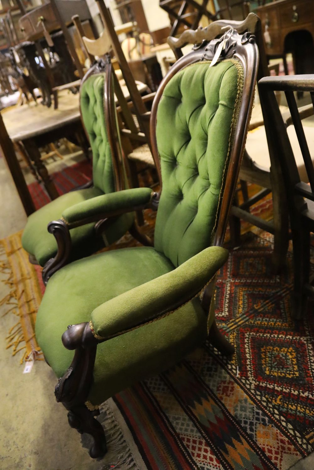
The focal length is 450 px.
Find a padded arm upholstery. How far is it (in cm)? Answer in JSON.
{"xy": [157, 295], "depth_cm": 98.7}
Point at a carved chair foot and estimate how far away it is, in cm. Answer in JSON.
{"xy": [89, 427], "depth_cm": 116.5}
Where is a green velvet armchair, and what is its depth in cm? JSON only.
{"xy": [184, 252], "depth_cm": 122.1}
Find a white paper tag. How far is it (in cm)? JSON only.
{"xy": [217, 53], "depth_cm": 112.2}
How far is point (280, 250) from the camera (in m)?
1.58
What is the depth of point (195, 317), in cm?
114.3
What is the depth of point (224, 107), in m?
1.06
